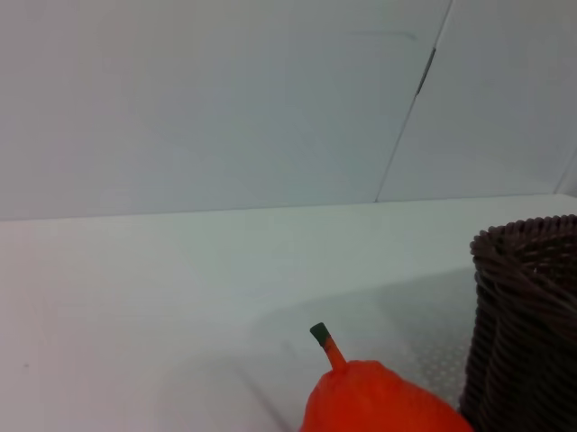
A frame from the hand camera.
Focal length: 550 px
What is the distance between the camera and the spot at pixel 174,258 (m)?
0.430
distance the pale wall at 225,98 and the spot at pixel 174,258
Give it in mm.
138
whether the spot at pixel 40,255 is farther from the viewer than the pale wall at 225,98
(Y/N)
N.
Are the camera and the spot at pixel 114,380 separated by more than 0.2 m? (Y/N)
Y.
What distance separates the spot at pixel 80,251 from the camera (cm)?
40.9
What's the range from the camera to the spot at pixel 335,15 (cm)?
45.8
